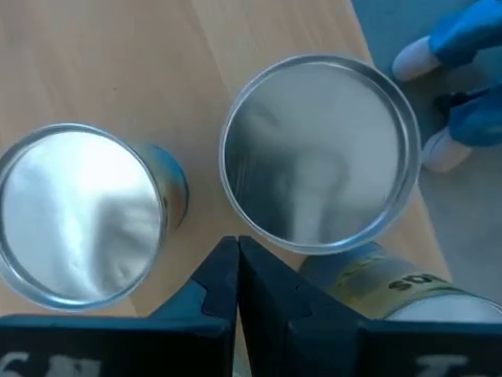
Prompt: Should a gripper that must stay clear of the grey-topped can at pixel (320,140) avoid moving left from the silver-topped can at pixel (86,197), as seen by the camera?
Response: no

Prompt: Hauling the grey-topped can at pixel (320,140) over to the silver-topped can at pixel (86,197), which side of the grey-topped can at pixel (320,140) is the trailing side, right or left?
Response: right

